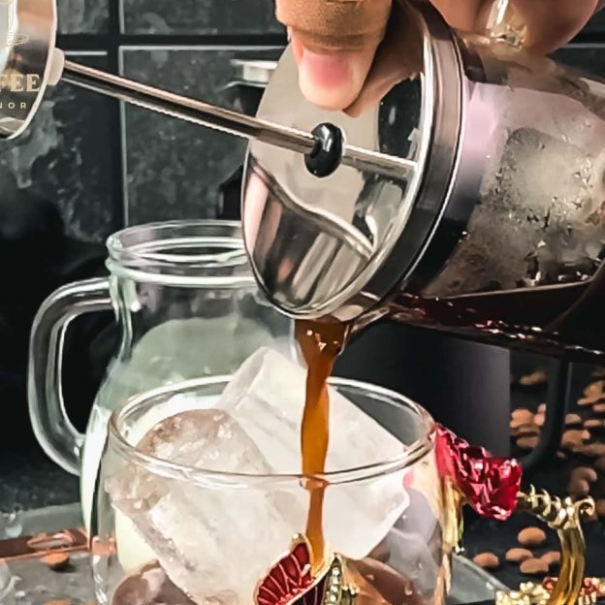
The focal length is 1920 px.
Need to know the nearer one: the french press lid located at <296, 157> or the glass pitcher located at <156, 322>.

french press lid

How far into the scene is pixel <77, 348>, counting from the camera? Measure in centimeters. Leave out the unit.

77.8

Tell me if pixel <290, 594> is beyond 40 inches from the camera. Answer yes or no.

no

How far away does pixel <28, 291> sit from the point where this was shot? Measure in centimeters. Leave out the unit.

79.5

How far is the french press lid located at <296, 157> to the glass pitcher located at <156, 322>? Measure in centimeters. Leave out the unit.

11.9

